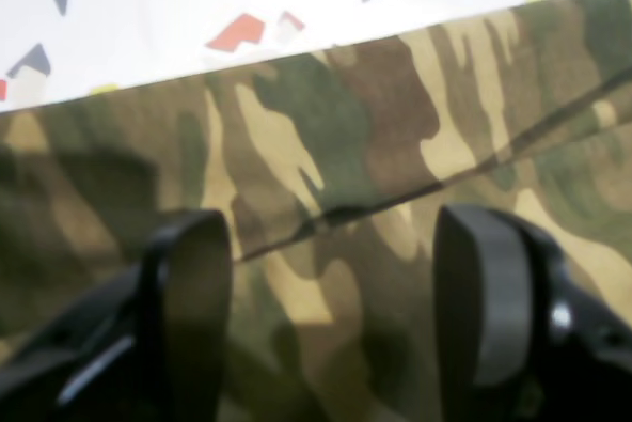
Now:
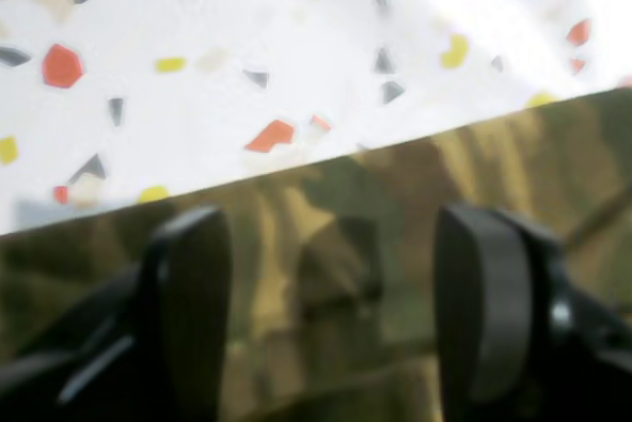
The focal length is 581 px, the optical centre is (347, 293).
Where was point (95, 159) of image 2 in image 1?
[37, 51]
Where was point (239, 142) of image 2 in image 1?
[201, 38]
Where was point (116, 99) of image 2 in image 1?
out of view
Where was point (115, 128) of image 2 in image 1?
[60, 16]
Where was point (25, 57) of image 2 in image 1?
out of view
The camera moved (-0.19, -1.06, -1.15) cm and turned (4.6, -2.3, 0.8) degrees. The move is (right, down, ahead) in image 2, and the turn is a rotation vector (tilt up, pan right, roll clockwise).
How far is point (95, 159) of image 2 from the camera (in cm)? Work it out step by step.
Same point in image 1: (37, 51)
Lens distortion: small
Corrected for the turn = (37, 51) rotated by (-4.6, 2.3, -0.8) degrees = (72, 112)
Parallax in y = 112 - 159 = -47 px
Pixels from centre = 112 - 293 = -181 px
Depth = (focal length · move down - pixels from centre · move ahead) / parallax = (581 · (-1.06) - (-181) · (-1.15)) / (-47) = (-615.86 - 208.15) / (-47) = -824.01 / (-47) = 17.5 cm
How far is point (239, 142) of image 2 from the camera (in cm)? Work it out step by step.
Same point in image 1: (201, 38)
Lens distortion: small
Corrected for the turn = (201, 38) rotated by (-4.6, 2.3, -0.8) degrees = (227, 96)
Parallax in y = 96 - 142 = -46 px
Pixels from centre = 96 - 293 = -197 px
Depth = (focal length · move down - pixels from centre · move ahead) / parallax = (581 · (-1.06) - (-197) · (-1.15)) / (-46) = (-615.86 - 226.55) / (-46) = -842.41 / (-46) = 18.3 cm
